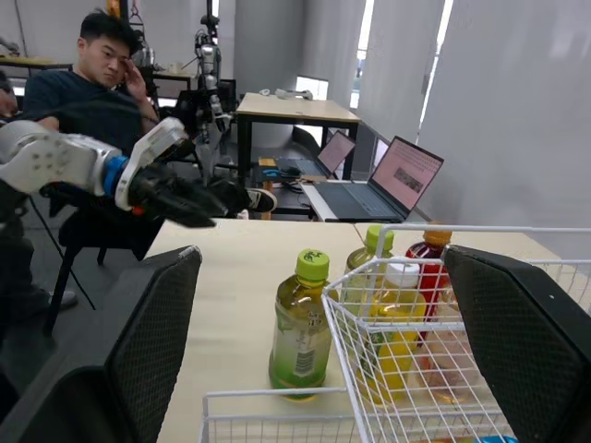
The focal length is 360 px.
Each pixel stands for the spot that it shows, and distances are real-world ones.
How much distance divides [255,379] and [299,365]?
0.07 meters

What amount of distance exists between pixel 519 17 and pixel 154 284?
109.2cm

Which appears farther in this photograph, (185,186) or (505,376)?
(185,186)

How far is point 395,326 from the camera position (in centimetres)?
25.8

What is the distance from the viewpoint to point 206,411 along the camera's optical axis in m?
0.28

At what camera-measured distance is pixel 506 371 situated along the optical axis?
76 millimetres

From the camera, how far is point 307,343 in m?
0.34

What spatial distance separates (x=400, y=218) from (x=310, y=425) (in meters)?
0.80

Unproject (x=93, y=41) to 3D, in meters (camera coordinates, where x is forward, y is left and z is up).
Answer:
(1.083, 0.614, 0.551)

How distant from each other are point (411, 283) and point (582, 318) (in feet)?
0.87

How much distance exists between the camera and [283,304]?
33.5 centimetres

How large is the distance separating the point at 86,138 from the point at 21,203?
3.86 inches

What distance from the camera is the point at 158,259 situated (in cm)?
8.2

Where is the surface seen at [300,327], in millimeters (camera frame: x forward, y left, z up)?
(330, -4, -96)

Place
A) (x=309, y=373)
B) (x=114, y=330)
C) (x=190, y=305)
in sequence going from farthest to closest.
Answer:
(x=309, y=373) → (x=190, y=305) → (x=114, y=330)

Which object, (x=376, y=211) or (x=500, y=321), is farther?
(x=376, y=211)

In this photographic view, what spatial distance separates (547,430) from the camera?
0.07m

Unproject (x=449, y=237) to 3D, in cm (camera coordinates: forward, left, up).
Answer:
(39.7, -17.0, -1.6)

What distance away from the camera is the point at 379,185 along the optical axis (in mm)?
1210

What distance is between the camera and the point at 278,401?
361 mm

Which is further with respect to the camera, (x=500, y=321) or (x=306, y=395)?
(x=306, y=395)

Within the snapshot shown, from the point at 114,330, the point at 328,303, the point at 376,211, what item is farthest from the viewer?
the point at 376,211

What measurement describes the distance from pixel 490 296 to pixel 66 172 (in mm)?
434
